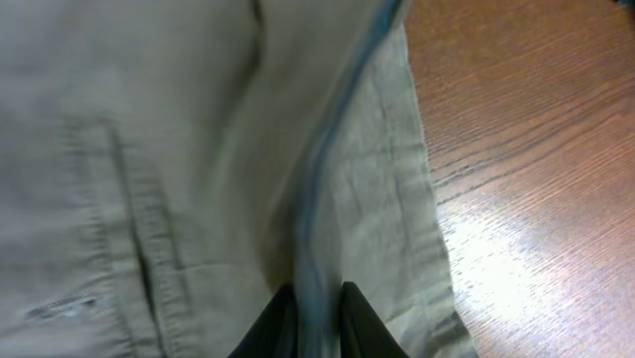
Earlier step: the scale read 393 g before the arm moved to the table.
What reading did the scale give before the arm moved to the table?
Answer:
393 g
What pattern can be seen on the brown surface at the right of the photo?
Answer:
It has fine, streaky wood grain running diagonally.
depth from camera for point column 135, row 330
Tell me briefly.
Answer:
About 0.158 m from the camera.
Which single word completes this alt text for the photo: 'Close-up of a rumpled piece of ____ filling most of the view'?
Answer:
Fabric
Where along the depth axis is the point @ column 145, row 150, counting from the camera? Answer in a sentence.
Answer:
I'd say 0.160 m.
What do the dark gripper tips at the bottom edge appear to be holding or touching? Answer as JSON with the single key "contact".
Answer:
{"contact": "greyish-green cloth"}
